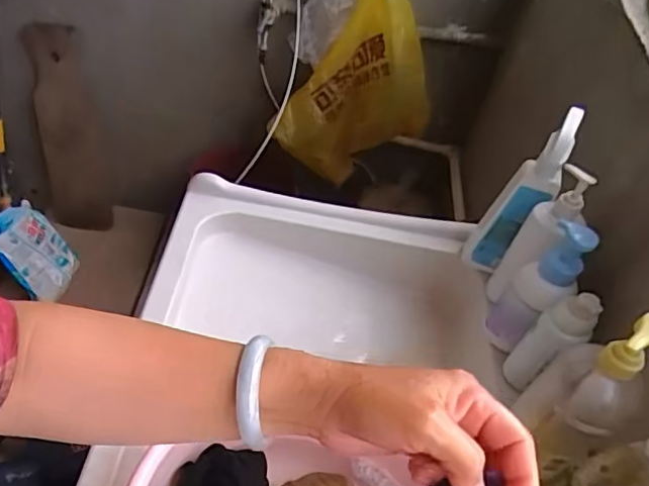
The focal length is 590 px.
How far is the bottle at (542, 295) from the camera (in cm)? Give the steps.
Endpoints: (593, 229), (491, 342)
Physical size ≈ 20.2 cm
Size in pixels = sqrt((593 - 491)^2 + (342 - 229)^2) = 152 px
Distance = focal length * physical size / size in pixels = 590 * 20.2 / 152 = 78.4 cm
